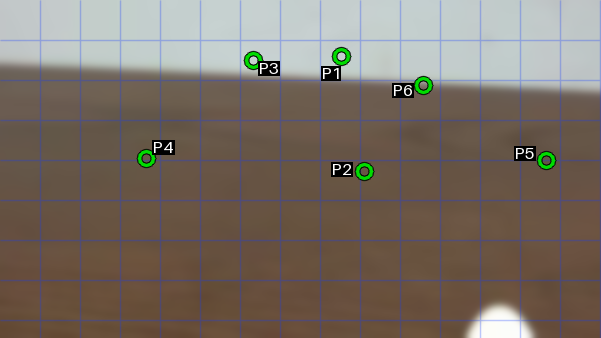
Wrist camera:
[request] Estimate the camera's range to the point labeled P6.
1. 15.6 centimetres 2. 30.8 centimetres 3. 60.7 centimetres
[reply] 3.
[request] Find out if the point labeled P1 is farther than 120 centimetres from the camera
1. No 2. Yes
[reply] 1.
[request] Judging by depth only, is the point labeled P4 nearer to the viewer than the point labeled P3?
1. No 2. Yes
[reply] 2.
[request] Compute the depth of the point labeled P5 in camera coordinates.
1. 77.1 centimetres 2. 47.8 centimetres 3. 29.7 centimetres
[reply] 2.
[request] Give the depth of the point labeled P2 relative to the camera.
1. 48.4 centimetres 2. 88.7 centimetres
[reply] 1.
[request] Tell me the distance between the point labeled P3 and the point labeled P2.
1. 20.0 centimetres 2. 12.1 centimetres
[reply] 1.
